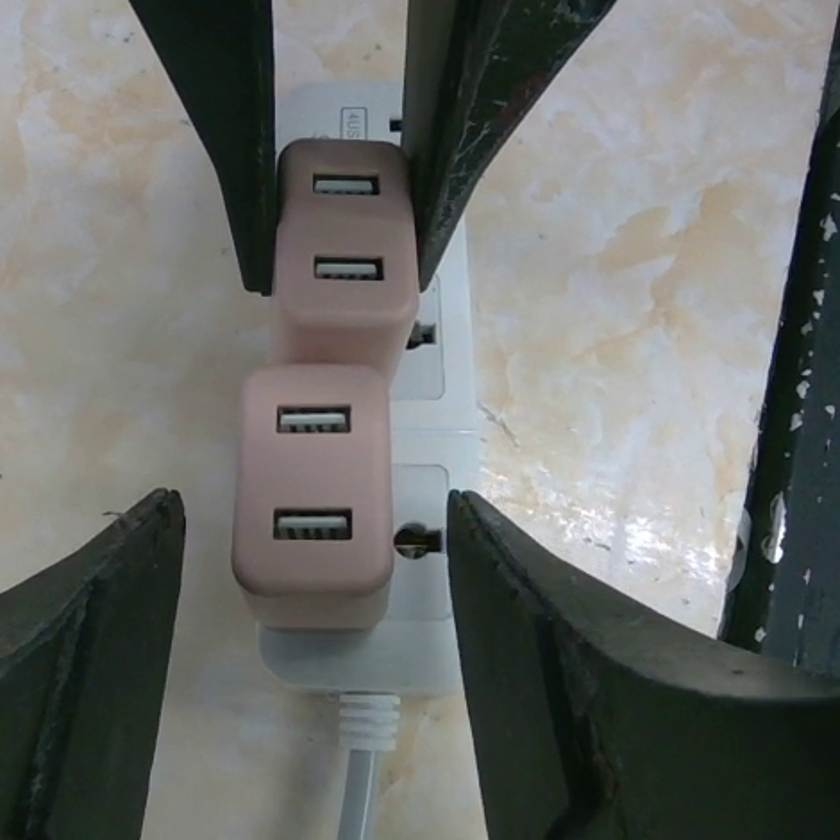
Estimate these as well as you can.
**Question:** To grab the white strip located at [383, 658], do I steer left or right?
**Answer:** Right, as far as I can tell.

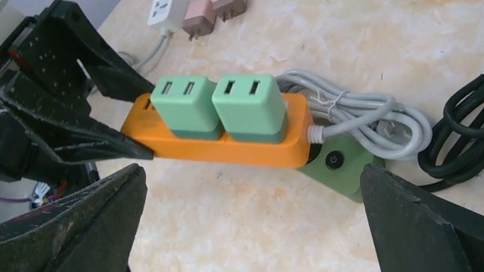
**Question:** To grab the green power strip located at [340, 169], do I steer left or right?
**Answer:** Right, as far as I can tell.

